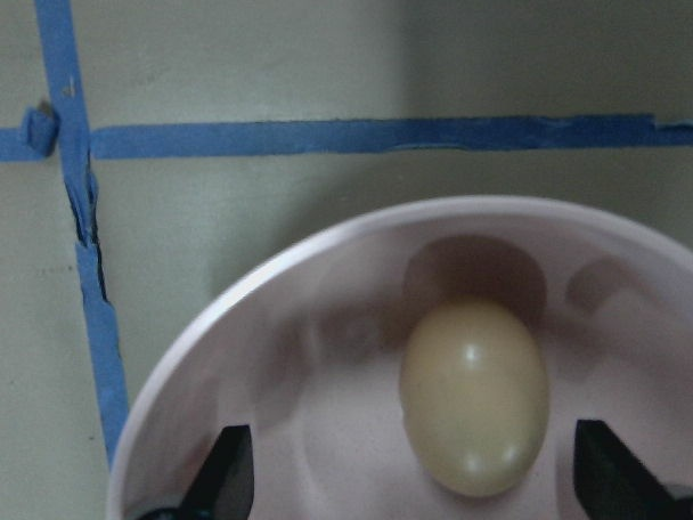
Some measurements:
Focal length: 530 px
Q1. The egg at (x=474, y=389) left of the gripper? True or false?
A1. False.

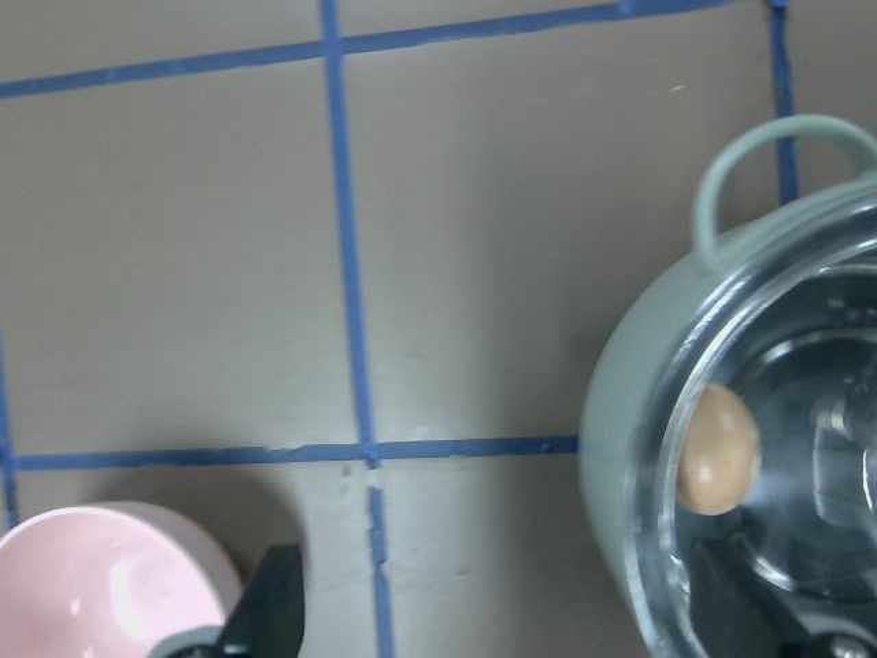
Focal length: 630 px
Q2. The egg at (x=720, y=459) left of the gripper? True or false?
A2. False.

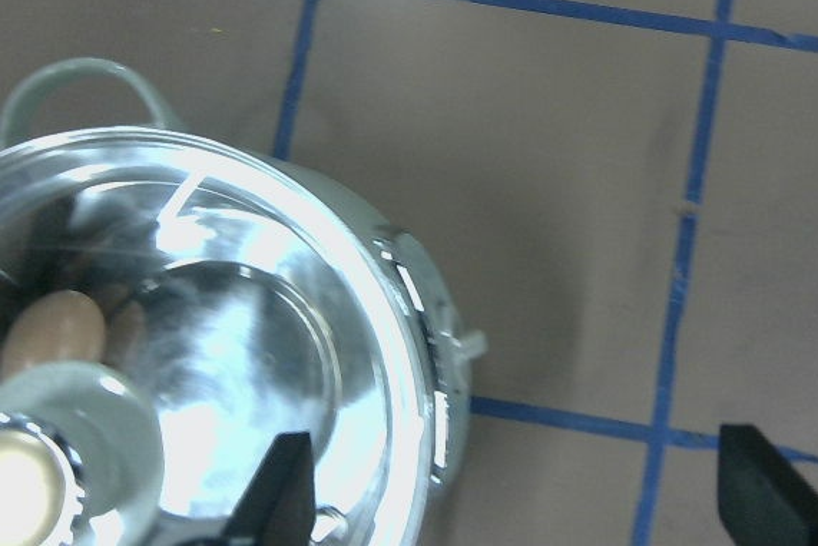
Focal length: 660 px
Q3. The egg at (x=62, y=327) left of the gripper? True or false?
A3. True.

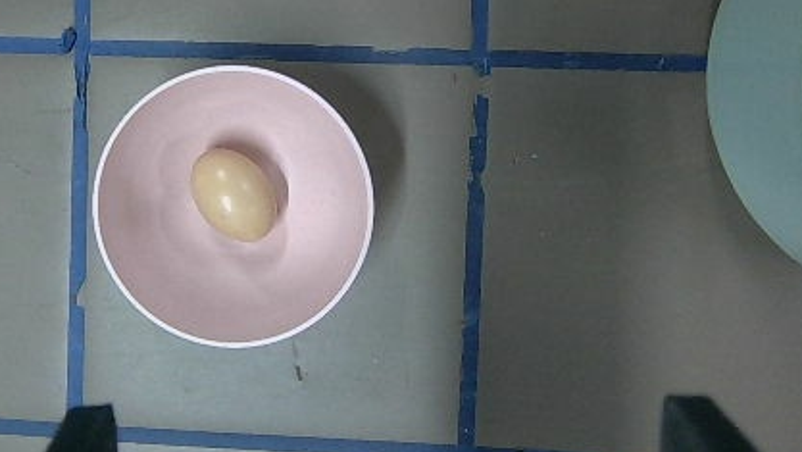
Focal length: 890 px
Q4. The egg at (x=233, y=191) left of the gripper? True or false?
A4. True.

